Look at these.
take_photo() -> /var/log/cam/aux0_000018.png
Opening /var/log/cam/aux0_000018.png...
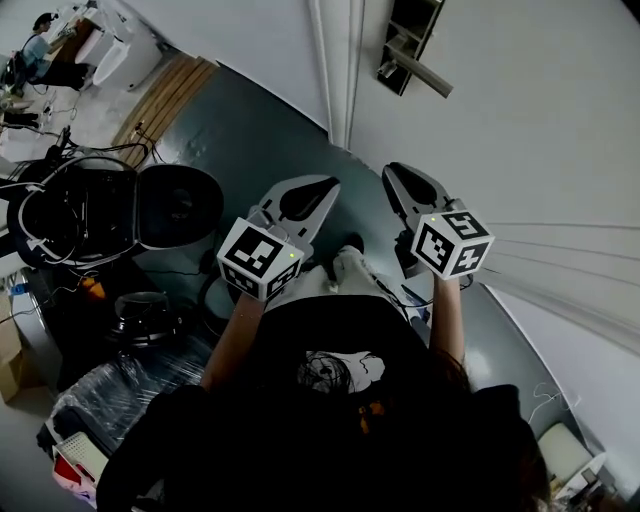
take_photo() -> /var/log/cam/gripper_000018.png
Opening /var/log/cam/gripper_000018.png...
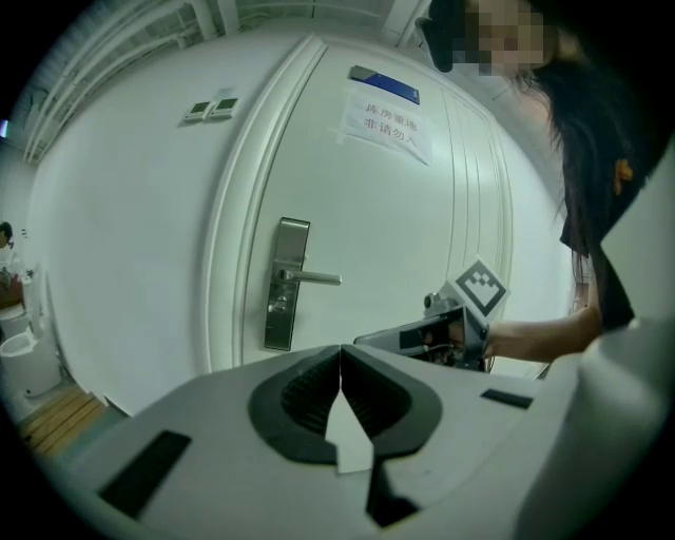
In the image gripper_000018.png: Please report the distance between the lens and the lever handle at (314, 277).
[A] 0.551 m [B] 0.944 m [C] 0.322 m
[C]
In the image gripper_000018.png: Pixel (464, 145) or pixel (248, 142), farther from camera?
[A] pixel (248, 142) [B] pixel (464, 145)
[B]
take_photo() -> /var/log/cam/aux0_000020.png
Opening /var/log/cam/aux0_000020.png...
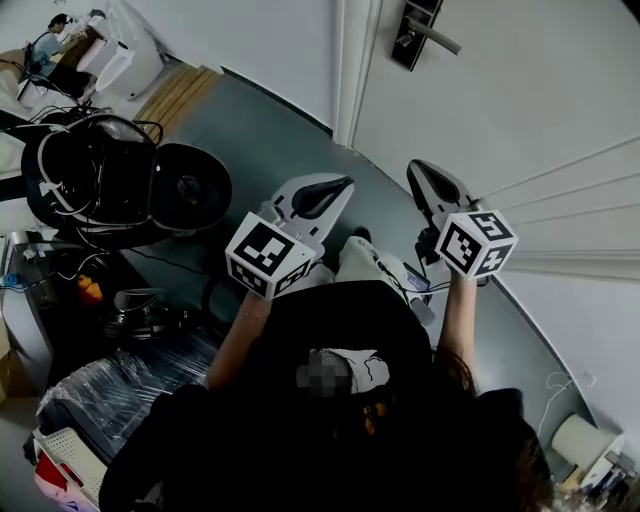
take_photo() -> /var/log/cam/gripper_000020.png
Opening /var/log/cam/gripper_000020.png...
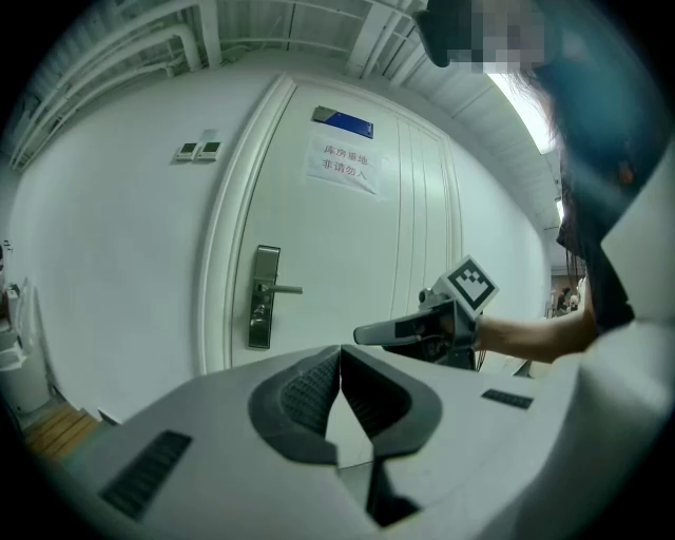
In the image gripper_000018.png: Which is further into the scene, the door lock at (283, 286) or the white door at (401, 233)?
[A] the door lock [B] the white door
[B]
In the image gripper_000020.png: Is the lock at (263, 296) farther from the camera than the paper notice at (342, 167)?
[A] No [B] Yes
[A]
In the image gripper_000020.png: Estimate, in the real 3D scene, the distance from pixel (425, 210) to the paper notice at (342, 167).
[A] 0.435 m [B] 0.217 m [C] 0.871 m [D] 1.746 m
[A]
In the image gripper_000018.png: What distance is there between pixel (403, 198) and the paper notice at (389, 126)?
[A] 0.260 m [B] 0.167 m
[A]
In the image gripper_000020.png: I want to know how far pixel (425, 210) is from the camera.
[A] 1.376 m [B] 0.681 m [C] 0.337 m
[B]
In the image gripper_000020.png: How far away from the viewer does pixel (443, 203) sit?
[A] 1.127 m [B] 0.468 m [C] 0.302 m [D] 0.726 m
[D]
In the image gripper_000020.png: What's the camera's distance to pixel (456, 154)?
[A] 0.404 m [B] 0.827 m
[B]
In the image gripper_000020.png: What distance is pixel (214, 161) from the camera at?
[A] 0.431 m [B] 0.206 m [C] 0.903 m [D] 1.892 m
[A]
